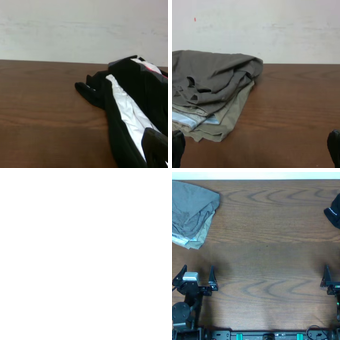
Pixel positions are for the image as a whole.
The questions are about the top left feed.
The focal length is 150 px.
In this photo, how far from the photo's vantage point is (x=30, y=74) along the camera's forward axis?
0.494 m

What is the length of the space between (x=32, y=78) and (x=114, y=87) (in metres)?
0.255

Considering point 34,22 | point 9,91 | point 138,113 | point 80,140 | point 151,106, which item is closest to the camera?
point 80,140

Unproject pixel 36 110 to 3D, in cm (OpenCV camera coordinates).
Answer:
(-11.3, 6.3, 35.1)

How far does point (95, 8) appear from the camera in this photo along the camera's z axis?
523 mm

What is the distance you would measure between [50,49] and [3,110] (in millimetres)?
321

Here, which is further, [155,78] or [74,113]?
[155,78]

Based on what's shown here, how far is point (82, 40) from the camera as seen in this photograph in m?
0.577

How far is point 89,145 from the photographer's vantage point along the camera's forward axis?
0.287 metres

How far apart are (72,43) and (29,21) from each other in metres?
0.174

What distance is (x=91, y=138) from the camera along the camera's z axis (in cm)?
30.1

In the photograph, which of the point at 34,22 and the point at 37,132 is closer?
the point at 37,132

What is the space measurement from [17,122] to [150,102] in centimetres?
30.6

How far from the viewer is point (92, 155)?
0.269 metres

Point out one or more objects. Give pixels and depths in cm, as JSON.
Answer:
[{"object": "clothes", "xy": [153, 93], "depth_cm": 40.3}]

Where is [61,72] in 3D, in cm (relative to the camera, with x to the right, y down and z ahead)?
(-7.8, -3.8, 52.5)

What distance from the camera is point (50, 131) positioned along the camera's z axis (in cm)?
30.2

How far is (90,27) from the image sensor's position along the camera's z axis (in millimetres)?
554
